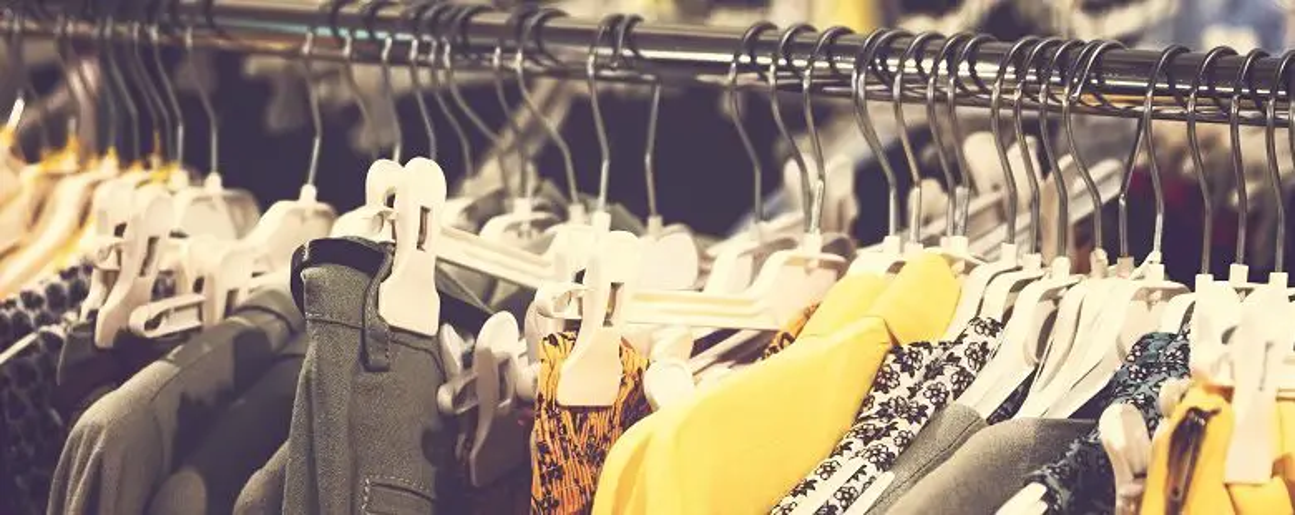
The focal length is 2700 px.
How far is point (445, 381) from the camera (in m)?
1.280
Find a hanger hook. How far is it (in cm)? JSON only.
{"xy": [1197, 153], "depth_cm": 128.1}
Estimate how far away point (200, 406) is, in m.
1.352
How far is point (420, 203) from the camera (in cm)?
126.0
